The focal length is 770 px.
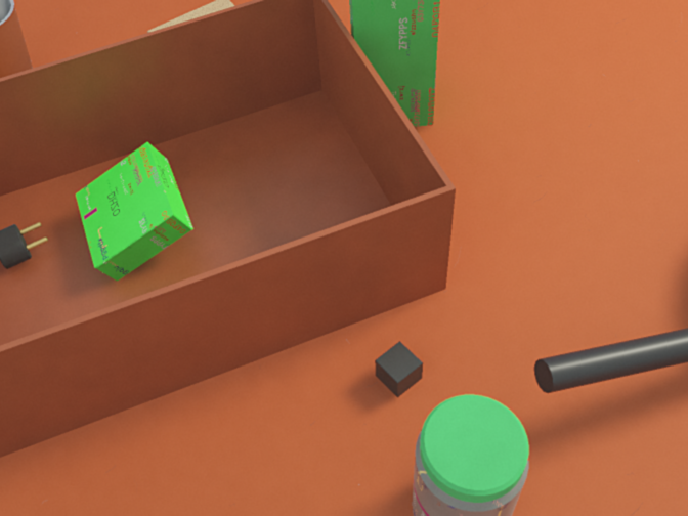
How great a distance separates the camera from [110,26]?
835 millimetres

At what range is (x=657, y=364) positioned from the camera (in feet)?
1.648

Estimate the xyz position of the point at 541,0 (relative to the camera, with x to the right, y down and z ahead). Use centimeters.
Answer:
(20.6, -27.0, 81.5)

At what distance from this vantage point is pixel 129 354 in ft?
1.672

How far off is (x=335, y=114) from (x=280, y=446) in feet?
1.087

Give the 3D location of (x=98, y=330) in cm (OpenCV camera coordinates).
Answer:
(-15.5, 4.6, 47.7)

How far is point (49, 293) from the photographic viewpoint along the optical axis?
622 mm

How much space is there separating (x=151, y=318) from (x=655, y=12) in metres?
0.605

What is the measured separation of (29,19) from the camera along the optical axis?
0.851 meters

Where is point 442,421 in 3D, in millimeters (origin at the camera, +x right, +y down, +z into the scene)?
(54, 89, 423)

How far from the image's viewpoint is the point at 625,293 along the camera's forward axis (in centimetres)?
59.8

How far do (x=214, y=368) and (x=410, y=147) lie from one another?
0.216 meters

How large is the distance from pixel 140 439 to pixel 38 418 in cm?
7.2

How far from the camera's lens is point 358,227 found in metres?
0.503

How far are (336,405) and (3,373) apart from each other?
0.743 ft

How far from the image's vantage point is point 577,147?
2.261 ft

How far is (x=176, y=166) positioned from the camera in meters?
0.699
